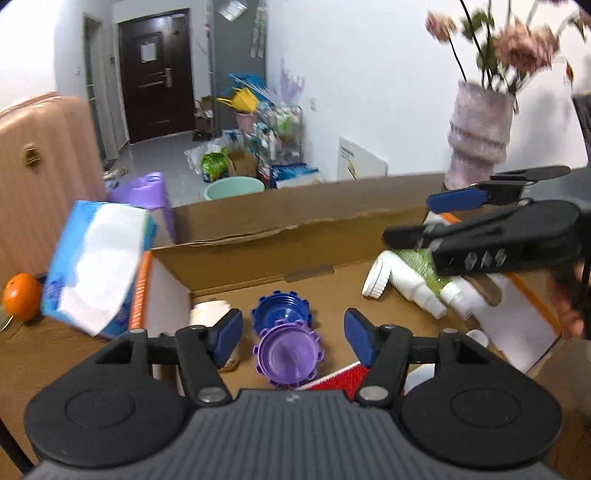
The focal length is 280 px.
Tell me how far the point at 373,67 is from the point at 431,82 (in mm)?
359

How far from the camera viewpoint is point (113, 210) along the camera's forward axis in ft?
0.73

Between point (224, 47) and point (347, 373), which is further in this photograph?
point (224, 47)

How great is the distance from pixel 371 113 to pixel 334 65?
43.6 centimetres

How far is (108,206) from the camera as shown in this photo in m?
0.22

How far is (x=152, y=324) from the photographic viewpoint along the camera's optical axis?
0.18 meters

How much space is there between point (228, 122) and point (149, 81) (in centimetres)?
212.5

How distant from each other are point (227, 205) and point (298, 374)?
12.63 inches

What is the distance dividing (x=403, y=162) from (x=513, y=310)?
909mm

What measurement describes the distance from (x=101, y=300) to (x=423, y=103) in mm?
1032

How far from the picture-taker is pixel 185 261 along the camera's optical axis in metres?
0.25

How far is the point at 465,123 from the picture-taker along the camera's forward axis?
415 millimetres

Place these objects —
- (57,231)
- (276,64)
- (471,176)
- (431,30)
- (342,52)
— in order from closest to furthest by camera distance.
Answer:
(57,231)
(431,30)
(471,176)
(342,52)
(276,64)

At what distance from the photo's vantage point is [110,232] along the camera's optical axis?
219 mm

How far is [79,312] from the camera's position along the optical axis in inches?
6.78

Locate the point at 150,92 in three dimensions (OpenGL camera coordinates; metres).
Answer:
(-2.260, 2.422, -3.410)

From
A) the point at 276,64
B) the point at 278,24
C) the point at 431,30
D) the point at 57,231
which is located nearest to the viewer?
the point at 57,231

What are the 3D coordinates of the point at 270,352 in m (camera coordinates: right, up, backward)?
(-0.018, -0.084, -0.206)

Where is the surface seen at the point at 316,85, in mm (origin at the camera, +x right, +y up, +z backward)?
(137, 1006, -1511)

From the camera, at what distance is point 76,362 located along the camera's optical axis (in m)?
0.20

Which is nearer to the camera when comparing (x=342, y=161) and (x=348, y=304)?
(x=348, y=304)

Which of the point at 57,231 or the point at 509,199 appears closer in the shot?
the point at 509,199

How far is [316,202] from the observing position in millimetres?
453
